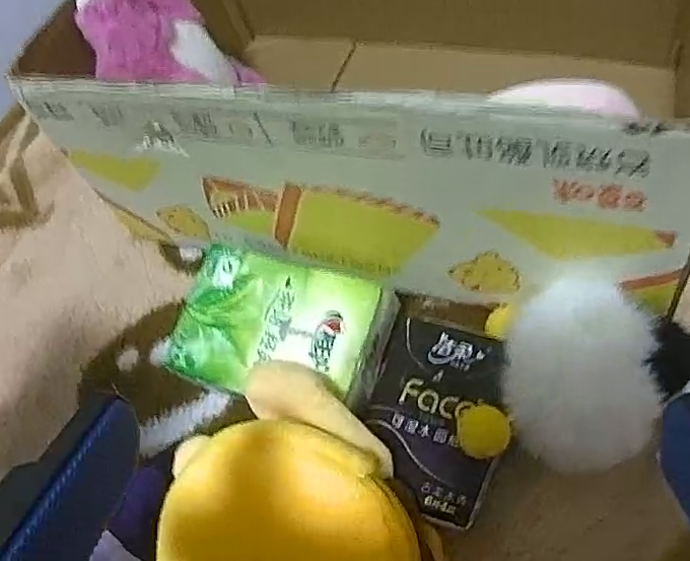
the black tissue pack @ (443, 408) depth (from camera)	0.198 meters
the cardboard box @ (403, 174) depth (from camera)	0.169 meters
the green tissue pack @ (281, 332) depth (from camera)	0.216 meters
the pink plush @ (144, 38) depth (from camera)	0.226 meters
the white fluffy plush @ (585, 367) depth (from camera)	0.167 meters
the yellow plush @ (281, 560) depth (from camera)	0.159 meters
